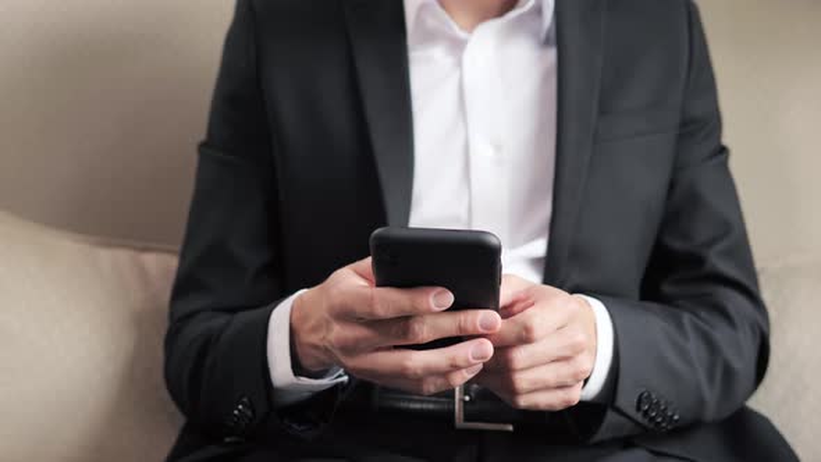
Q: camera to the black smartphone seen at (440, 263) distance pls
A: 88.3 centimeters
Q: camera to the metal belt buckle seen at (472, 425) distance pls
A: 102.7 centimeters
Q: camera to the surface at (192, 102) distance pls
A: 130.1 centimeters
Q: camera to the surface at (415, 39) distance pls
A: 109.2 centimeters
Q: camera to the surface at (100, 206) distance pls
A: 128.0 centimeters
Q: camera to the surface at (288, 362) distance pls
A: 101.8 centimeters
